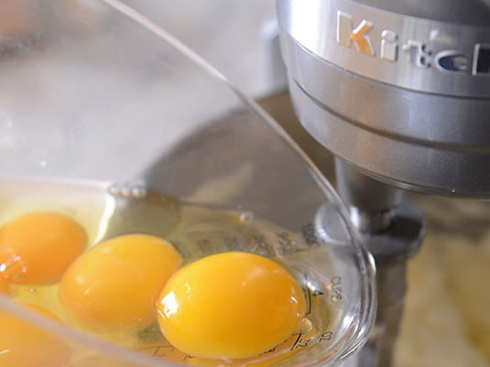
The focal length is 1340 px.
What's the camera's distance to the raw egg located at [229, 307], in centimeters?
Somewhere near 35.2 centimeters.
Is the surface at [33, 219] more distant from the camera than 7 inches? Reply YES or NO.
YES
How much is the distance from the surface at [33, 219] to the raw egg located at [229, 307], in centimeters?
roughly 6.4 centimeters
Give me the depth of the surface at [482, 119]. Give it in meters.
Around 0.293 meters.
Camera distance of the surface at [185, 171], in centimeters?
39.3 centimeters from the camera.
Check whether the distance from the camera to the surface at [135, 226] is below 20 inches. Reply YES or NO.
YES
